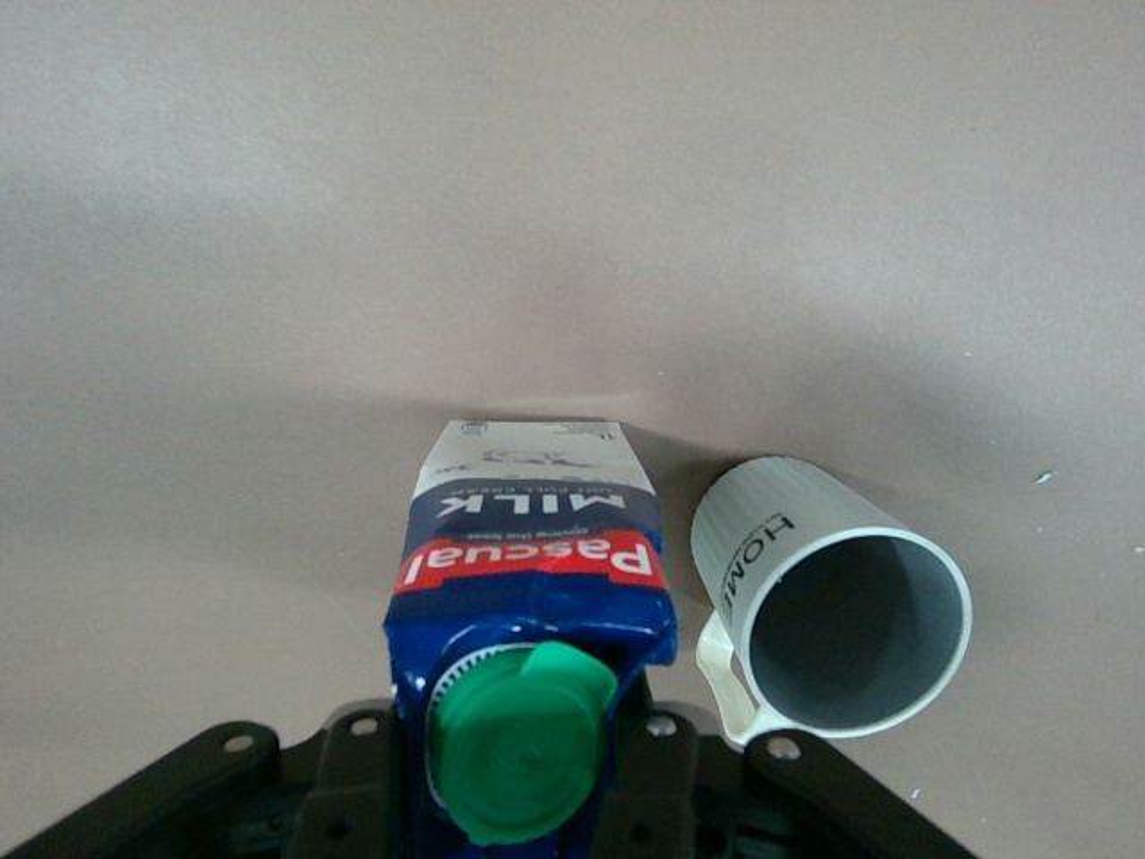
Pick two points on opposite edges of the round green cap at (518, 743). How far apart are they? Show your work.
Physical span: about 2.9 cm
Edges: (429, 726), (599, 760)
Apparent span = sqrt((599 - 429)^2 + (760 - 726)^2) = 173 px
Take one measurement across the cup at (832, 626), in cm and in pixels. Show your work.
Physical span: about 9.8 cm
Edges: (826, 475), (838, 736)
Apparent span = sqrt((838 - 826)^2 + (736 - 475)^2) = 261 px
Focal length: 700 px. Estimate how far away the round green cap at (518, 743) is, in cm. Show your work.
Distance from the camera = focal length * physical span / apparent span = 700 * 2.9 / 173 = 11.7 cm
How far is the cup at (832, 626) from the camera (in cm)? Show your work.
Distance from the camera = focal length * physical span / apparent span = 700 * 9.8 / 261 = 26.3 cm
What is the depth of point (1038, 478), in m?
0.33
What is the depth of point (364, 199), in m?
0.28
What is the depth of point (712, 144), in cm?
28.3
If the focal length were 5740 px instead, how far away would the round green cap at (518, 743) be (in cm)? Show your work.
Distance from the camera = focal length * physical span / apparent span = 5740 * 2.9 / 173 = 96.2 cm
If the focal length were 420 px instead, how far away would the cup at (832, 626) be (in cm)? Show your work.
Distance from the camera = focal length * physical span / apparent span = 420 * 9.8 / 261 = 15.8 cm
